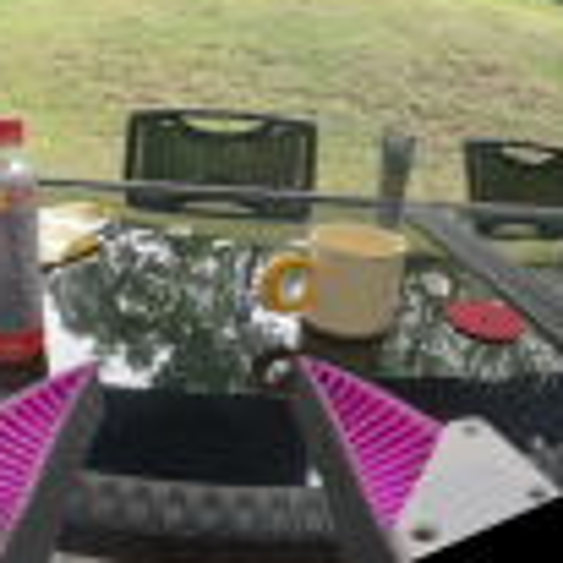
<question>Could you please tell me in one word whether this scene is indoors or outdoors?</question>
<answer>Outdoors</answer>
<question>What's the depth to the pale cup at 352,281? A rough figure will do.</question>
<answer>roughly 396 millimetres</answer>
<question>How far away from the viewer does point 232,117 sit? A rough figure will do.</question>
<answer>roughly 1139 millimetres</answer>
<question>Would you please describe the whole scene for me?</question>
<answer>A gripper with bright magenta fingers reaches over a dark, glossy table that holds a cream mug, a bottle with a red cap and a flat red disc. Dark chairs stand around the far side of the table, with a grassy area behind them.</answer>
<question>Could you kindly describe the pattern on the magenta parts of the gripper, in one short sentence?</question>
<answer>They have a row of parallel ribs or slats.</answer>
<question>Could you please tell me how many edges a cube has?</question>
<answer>Twelve edges</answer>
